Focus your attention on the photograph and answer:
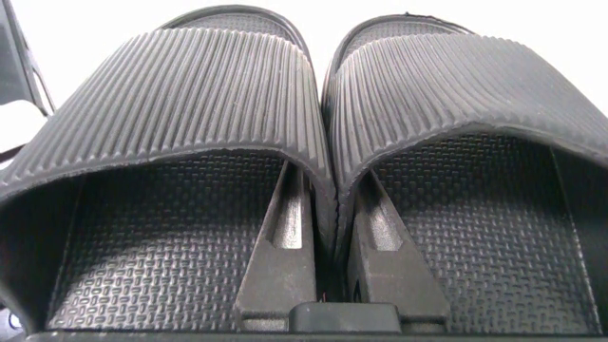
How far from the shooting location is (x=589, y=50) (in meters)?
0.371

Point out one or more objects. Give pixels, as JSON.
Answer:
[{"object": "black ribbed rubber slippers", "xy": [190, 114]}]
